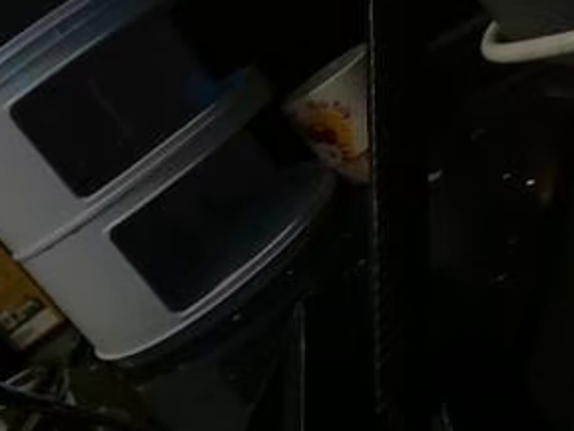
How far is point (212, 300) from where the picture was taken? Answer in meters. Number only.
0.549
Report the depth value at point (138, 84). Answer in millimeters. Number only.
541
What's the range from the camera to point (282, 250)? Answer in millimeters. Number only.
558
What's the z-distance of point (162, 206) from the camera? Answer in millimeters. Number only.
544
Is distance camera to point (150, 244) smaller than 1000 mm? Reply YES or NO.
YES
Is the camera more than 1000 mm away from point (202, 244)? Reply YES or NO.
NO
